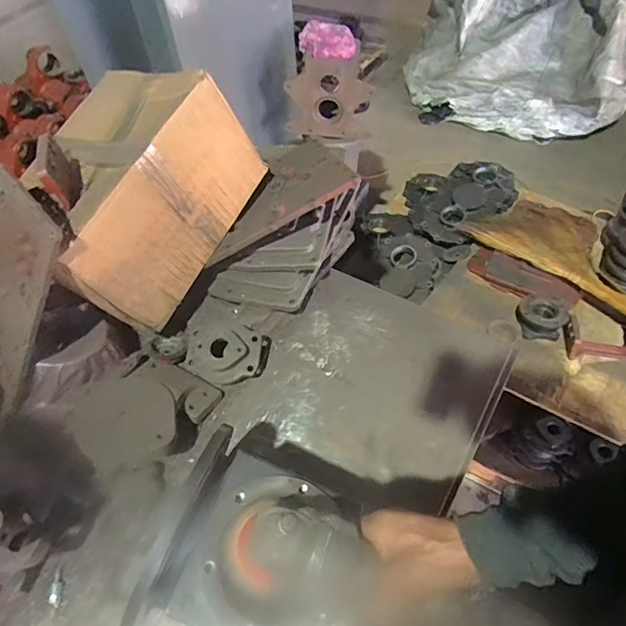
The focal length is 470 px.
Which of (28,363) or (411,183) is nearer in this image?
(28,363)

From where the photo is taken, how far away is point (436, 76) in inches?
93.92

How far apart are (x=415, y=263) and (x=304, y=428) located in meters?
0.970

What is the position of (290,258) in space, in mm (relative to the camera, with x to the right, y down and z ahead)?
(-40, -96, 840)

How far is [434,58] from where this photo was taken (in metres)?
2.470

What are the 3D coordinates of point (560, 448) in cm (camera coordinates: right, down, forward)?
(59.0, 32.4, 112.6)

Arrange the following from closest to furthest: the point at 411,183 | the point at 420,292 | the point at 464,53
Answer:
the point at 420,292 → the point at 411,183 → the point at 464,53

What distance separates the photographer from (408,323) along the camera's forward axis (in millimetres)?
832

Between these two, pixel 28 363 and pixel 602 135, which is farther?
pixel 602 135

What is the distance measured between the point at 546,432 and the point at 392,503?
0.663 metres

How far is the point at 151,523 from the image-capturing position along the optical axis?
2.210 ft

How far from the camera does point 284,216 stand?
0.808 metres

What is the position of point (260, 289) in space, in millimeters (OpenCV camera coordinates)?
(-93, -42, 834)

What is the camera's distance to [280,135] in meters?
1.482

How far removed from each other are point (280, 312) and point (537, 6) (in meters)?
2.292

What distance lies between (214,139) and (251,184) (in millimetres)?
108

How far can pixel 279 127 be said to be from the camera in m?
1.456

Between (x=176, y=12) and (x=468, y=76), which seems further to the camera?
(x=468, y=76)

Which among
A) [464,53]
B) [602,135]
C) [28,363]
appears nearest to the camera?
[28,363]

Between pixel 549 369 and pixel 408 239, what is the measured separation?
61.8 centimetres

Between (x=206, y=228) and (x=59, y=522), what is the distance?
1.603 ft

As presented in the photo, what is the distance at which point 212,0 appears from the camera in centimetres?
115.9

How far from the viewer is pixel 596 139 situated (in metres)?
2.134
